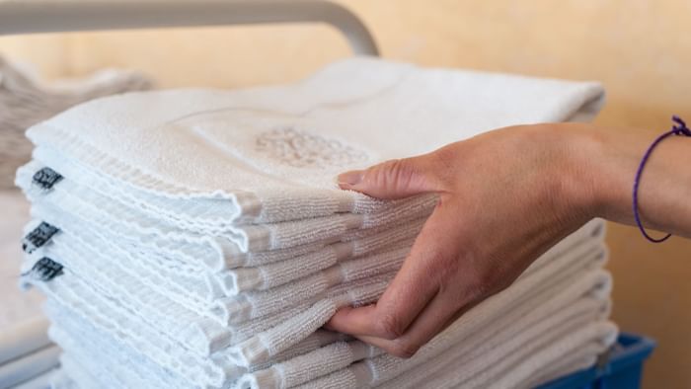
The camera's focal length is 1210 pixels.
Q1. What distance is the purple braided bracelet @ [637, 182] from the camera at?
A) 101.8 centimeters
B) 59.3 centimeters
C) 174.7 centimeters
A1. B)

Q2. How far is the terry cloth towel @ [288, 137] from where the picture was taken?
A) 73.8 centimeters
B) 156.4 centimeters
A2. A)

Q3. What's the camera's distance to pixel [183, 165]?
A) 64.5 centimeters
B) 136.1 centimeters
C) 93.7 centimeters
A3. A)

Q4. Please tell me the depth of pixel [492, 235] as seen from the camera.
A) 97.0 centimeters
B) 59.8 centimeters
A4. B)

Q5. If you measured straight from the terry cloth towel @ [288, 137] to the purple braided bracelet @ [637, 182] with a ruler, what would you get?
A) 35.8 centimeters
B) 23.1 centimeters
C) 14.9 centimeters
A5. B)

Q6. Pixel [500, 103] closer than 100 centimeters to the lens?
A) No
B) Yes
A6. B)

